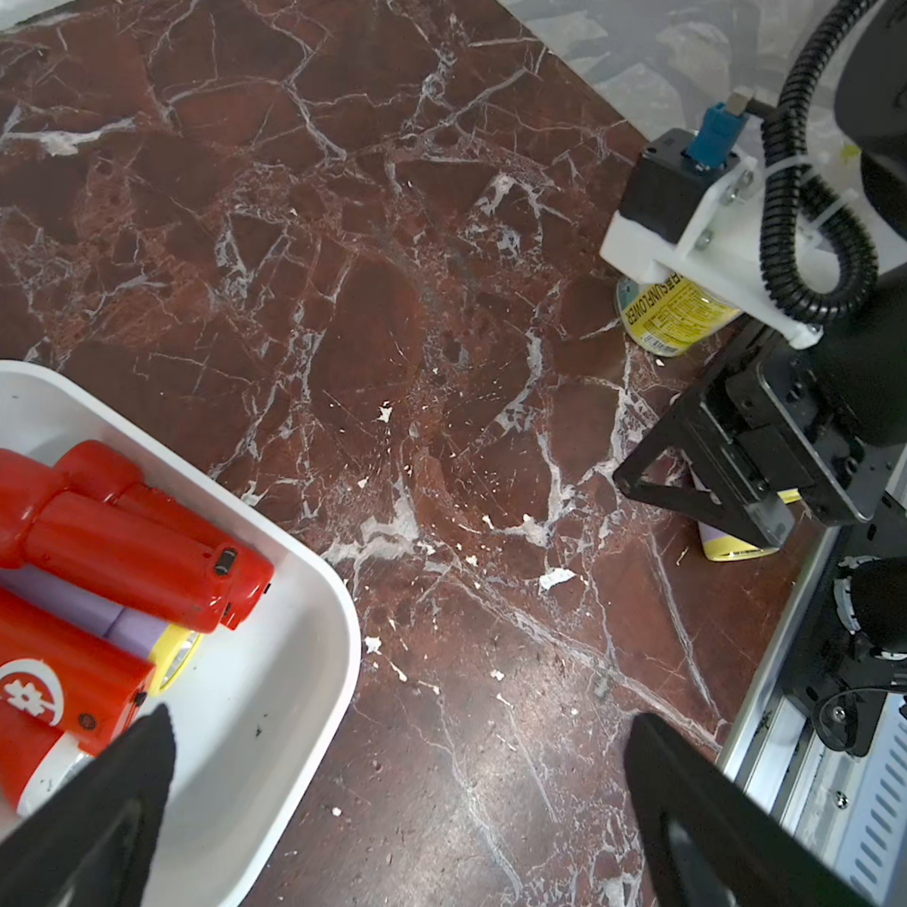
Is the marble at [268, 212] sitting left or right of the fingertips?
left

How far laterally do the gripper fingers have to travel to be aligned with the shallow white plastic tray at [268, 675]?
7.4 centimetres left

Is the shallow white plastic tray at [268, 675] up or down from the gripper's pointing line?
down

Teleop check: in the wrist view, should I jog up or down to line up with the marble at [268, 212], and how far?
6.4 centimetres up

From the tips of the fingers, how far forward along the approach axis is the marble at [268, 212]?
about 35.7 centimetres

